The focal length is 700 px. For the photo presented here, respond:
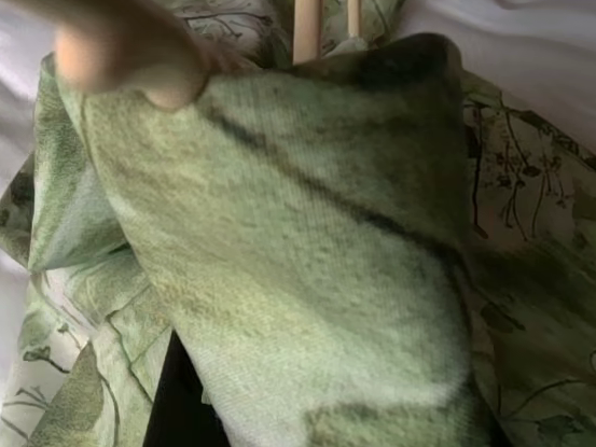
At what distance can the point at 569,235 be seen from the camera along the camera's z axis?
0.370m

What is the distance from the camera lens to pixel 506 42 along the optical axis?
1.393 ft

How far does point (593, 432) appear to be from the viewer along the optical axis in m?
0.325

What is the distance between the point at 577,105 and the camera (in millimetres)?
413

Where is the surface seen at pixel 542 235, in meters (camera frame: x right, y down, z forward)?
(0.122, 0.006, 0.368)

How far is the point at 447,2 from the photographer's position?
43.0 cm

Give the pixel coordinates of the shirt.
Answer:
(305, 256)

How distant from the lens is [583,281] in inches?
14.17

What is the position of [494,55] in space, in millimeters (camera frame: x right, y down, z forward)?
(112, -98, 419)

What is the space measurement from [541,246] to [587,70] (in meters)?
0.126

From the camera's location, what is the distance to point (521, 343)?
339 mm

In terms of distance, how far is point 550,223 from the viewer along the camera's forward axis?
0.371 metres
